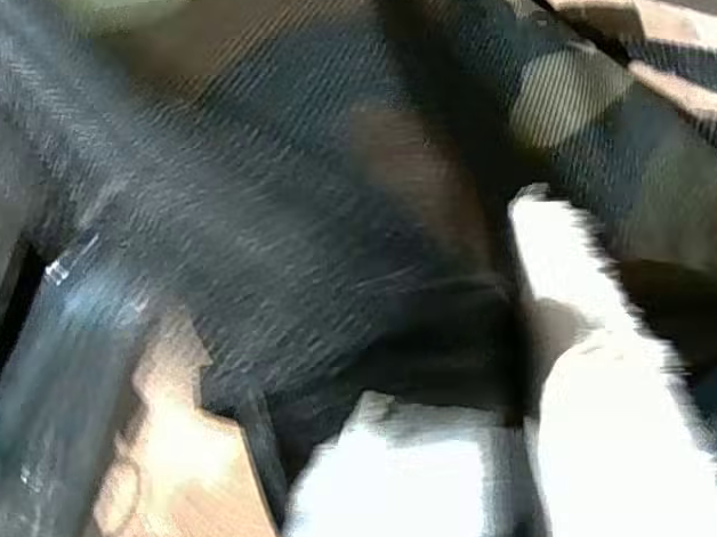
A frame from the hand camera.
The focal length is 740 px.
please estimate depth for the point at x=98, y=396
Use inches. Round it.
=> 29in
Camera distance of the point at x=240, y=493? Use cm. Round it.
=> 57cm
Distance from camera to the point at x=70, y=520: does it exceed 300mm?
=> yep
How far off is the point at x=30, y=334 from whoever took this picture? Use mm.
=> 752mm
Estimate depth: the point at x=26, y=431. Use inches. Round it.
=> 29in
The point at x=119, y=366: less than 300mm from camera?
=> nope
